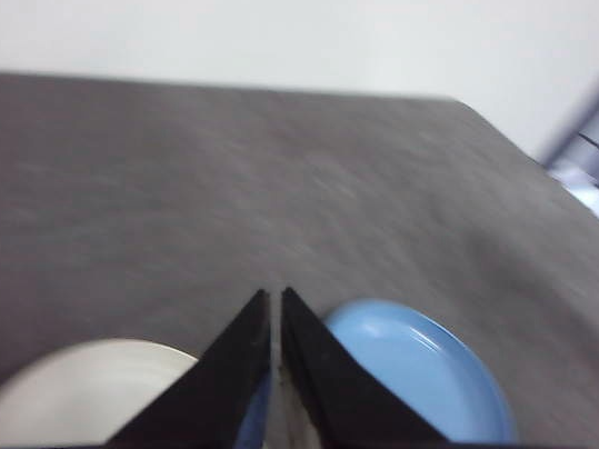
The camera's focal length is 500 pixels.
What is the forward (approach-axis) distance from the jaw tips to the white plate located at (x=83, y=390) (mm)? A rough figure will do. Number only.
205
Relative to the gripper's current aim, how far over and up or down is the white plate located at (x=83, y=390) (mm)? A rough figure will do. Number only. Use signs: + is right and up.
[-149, -216]
